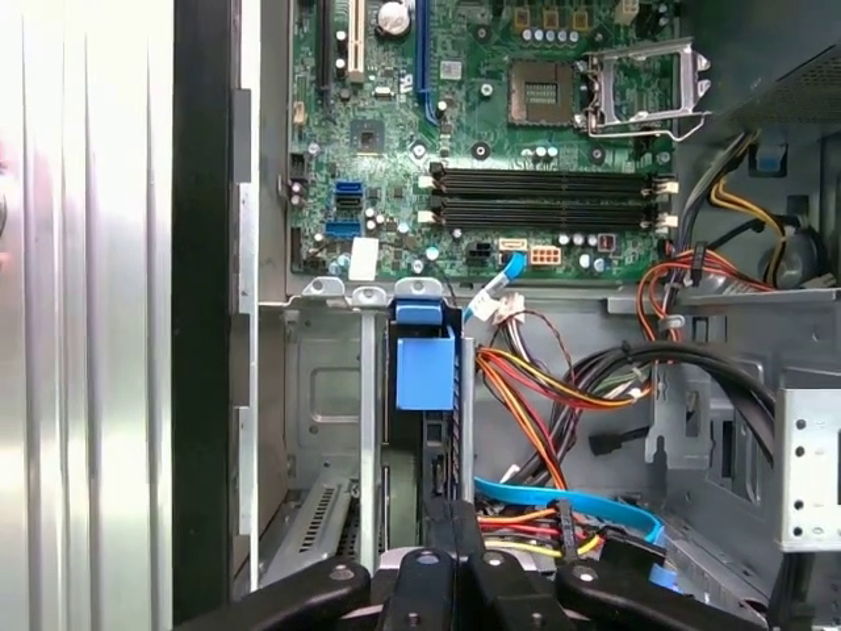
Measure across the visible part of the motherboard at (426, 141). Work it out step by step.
Actual size ≈ 24.3 cm
Edges: (291, 141), (673, 141)
Size in pixels = 673 − 291 = 382 px
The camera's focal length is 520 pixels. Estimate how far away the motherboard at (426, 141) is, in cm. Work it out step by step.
Depth = focal length × actual size / size in pixels = 520 × 24.3 / 382 = 33.1 cm
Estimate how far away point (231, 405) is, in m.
0.174
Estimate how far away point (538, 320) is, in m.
0.341
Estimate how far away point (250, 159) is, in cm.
17.6
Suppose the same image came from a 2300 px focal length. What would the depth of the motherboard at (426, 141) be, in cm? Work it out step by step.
Depth = focal length × actual size / size in pixels = 2300 × 24.3 / 382 = 146.3 cm
